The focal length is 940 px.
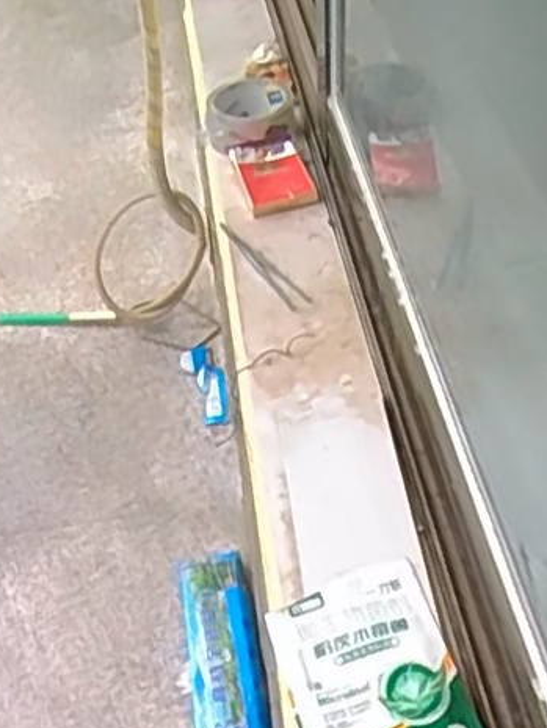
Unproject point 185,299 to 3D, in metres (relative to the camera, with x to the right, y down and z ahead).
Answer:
(-0.181, -0.134, 1.932)

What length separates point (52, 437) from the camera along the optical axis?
175.5cm

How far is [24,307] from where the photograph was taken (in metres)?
2.023

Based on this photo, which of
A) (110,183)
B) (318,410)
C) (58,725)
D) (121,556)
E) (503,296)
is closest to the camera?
(318,410)

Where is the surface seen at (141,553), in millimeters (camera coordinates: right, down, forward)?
(-218, 312, 1577)

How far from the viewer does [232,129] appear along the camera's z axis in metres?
0.971

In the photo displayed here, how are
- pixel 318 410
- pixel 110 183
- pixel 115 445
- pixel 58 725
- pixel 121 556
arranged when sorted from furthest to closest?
pixel 110 183, pixel 115 445, pixel 121 556, pixel 58 725, pixel 318 410

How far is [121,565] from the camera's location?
156.1 centimetres

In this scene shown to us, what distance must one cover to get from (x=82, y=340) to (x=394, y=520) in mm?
1369

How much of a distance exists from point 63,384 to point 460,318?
120.7 cm

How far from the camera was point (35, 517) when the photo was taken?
5.392 feet

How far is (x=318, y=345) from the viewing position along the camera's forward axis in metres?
0.780

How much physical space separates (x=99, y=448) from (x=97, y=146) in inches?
38.08

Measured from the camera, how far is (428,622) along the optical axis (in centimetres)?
59.2

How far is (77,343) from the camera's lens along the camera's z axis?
6.282 ft

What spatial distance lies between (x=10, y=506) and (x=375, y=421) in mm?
1110

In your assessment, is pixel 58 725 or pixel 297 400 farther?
pixel 58 725

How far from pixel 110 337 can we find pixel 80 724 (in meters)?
0.778

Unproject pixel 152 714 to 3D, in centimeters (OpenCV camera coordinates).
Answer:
(-17.4, 50.0, 138.3)

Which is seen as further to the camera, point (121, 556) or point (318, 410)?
point (121, 556)

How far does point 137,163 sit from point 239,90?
140.8cm

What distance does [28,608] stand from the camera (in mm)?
1520

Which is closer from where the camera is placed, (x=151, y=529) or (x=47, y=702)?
(x=47, y=702)
